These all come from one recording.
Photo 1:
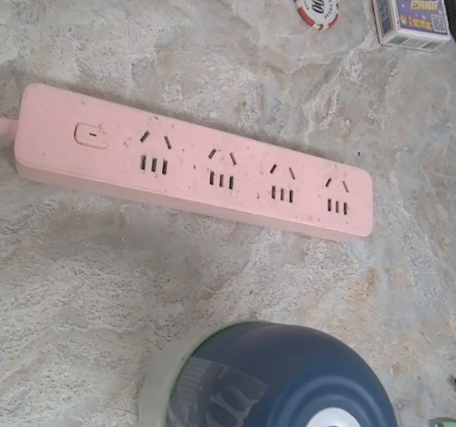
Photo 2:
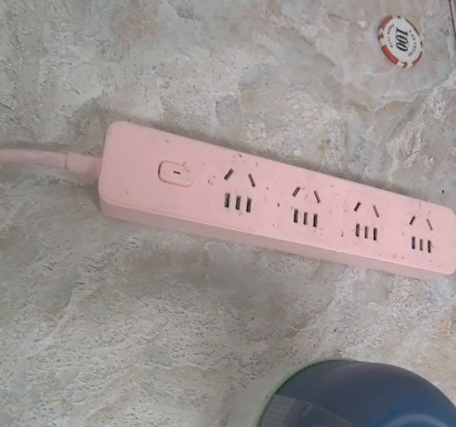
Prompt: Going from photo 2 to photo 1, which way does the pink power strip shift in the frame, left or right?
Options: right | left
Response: left

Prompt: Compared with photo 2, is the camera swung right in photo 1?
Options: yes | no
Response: yes

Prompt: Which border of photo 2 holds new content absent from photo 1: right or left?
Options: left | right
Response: left

